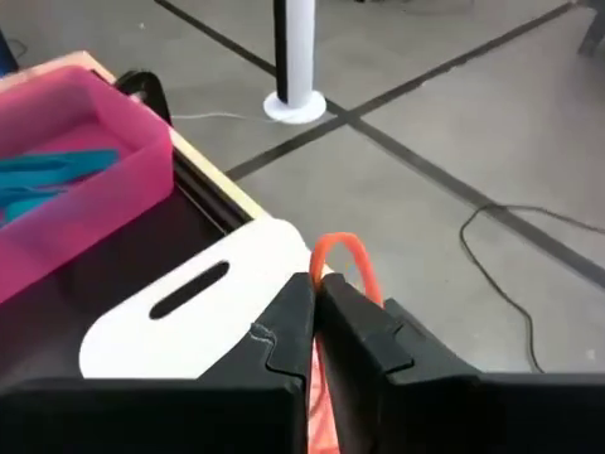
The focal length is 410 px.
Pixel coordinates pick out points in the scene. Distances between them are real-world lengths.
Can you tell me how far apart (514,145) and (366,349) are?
77.30 inches

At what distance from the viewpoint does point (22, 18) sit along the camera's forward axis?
8.638 ft

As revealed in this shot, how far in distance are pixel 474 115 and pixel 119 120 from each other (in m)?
1.840

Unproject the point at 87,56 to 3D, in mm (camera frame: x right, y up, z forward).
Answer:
(-305, 243, 563)

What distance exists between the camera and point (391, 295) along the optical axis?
1.287 meters

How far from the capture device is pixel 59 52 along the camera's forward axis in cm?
231.5

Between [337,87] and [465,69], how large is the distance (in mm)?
704

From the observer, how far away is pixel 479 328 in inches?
48.09

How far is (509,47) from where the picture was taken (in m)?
2.350

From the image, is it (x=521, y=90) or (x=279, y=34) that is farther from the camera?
(x=521, y=90)

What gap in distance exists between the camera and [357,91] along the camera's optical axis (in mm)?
2037

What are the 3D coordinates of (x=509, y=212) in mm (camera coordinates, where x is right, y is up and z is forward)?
(753, 53, 1526)

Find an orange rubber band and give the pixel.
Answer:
[338,254]

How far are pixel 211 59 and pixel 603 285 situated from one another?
204.6cm

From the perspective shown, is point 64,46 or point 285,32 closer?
point 285,32

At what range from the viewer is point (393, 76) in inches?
84.08

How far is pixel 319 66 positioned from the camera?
220.4cm

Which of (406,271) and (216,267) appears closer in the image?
(216,267)
